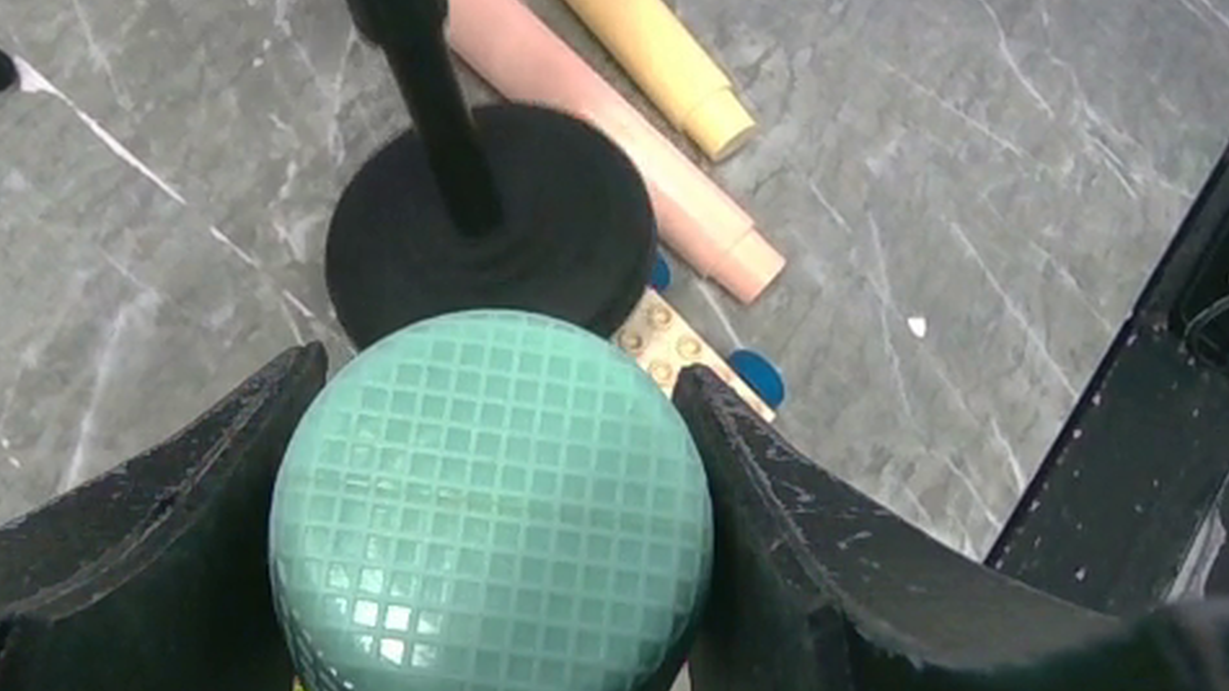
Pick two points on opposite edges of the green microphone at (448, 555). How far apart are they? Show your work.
Real size ≈ 3.6 cm
Edge pixels: (270, 555), (710, 555)
Apparent size = 710 - 270 = 440 px
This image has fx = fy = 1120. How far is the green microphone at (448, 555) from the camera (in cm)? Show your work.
Depth = focal length * real size / apparent size = 1120 * 3.6 / 440 = 9.2 cm
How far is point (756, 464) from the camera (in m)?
0.104
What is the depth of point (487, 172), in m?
0.344
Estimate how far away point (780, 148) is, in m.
0.510
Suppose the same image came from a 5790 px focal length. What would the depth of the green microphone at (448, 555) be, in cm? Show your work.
Depth = focal length * real size / apparent size = 5790 * 3.6 / 440 = 47.4 cm
